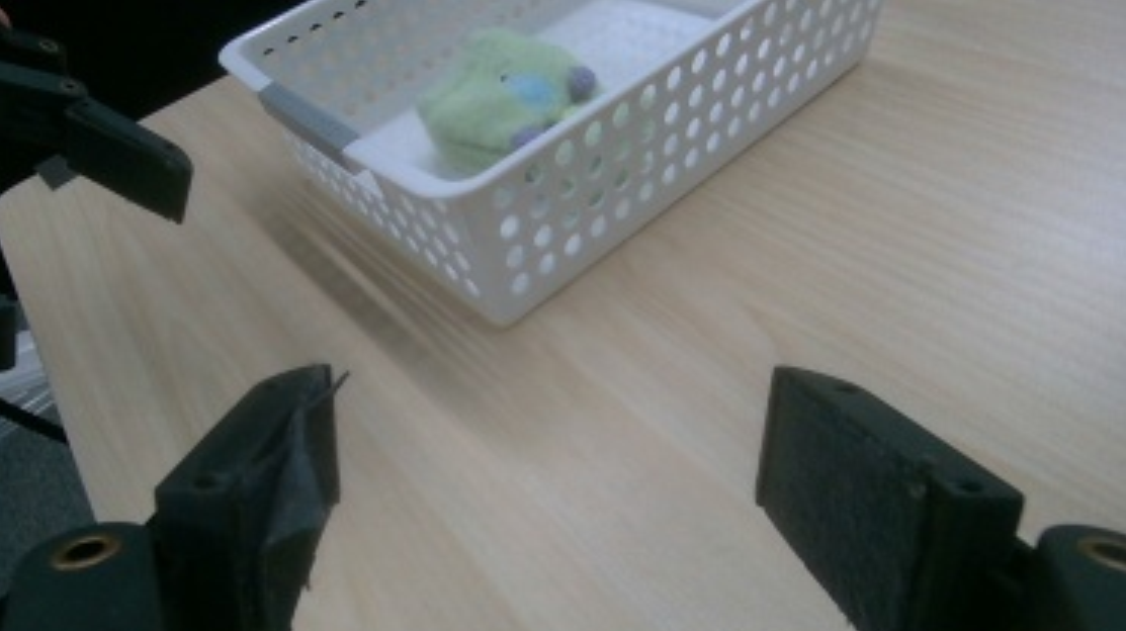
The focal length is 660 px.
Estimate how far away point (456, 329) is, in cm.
29.2
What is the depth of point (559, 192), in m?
0.247
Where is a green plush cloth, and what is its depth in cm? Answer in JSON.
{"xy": [514, 86], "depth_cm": 31.7}
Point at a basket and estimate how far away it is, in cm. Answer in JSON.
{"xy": [708, 65], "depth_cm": 25.8}
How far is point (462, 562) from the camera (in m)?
0.226
